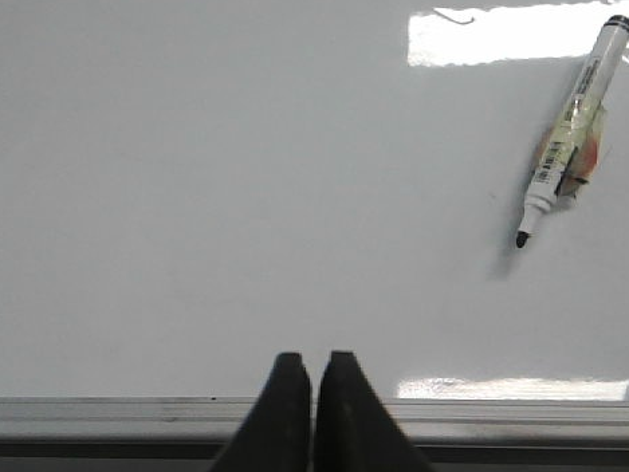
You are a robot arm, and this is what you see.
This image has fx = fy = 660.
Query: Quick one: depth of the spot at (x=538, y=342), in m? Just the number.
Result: 0.33
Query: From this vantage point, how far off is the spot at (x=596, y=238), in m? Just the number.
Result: 0.34
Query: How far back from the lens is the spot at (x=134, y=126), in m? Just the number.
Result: 0.36
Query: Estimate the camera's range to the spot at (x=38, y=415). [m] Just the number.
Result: 0.32
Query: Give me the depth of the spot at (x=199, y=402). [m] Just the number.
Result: 0.32
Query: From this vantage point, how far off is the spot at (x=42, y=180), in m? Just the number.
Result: 0.36
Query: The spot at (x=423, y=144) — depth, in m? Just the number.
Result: 0.36
